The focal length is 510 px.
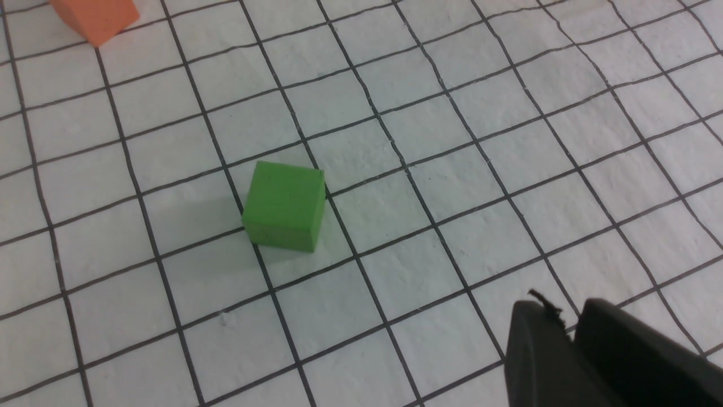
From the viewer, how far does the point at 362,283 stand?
0.896 feet

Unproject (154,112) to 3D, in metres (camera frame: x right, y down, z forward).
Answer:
(-0.128, -0.059, 0.311)

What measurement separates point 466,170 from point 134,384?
8.32 inches

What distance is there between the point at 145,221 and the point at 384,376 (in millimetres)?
153

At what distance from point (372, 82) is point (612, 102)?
0.156 m

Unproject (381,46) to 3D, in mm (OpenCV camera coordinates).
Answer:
(11, -109, 342)

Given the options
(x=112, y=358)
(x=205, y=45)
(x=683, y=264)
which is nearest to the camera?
(x=112, y=358)

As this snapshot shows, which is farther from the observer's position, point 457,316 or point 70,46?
point 70,46

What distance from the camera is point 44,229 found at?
0.906ft

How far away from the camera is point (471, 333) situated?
265 mm

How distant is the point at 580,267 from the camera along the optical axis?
0.284 metres

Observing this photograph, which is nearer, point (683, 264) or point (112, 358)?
point (112, 358)

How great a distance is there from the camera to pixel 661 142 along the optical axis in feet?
1.056

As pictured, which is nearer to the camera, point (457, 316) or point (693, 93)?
point (457, 316)

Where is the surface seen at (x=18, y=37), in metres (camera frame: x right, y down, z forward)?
(-0.223, -0.111, 0.328)

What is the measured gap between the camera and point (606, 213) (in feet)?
0.981

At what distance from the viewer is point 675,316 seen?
10.85 inches

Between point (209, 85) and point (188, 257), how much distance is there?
11.4 cm

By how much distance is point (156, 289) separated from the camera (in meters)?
0.266

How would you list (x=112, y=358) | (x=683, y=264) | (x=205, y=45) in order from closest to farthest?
1. (x=112, y=358)
2. (x=683, y=264)
3. (x=205, y=45)

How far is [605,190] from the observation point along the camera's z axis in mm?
306

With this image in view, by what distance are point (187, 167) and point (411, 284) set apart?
145 mm

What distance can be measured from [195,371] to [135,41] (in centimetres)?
21.5
